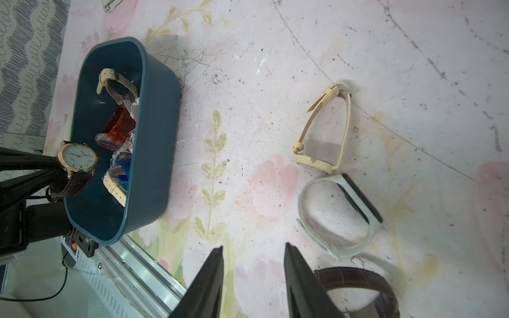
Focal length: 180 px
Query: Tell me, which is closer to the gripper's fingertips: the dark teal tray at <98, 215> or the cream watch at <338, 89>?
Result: cream watch
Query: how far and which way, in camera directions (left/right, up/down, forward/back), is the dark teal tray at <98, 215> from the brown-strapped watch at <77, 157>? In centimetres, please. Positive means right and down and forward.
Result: 0.3, 7.9, 2.9
